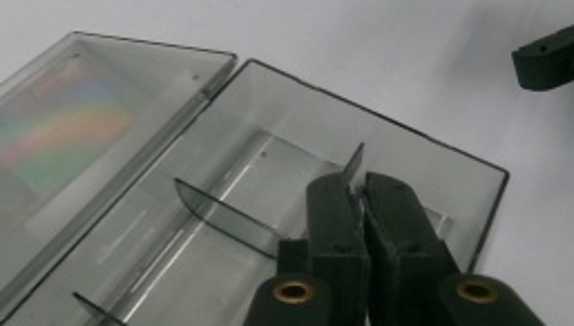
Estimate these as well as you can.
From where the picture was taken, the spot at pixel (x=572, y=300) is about 20.2 cm away.
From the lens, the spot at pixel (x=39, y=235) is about 21.3 cm away.
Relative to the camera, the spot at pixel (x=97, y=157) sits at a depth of 23.9 cm.
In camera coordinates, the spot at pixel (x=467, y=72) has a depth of 28.6 cm.
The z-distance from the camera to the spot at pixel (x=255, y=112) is 24.5 cm.
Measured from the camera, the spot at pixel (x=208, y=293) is 19.9 cm away.
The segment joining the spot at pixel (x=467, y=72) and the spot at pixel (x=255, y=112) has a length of 13.2 cm.
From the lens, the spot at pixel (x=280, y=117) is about 24.0 cm away.
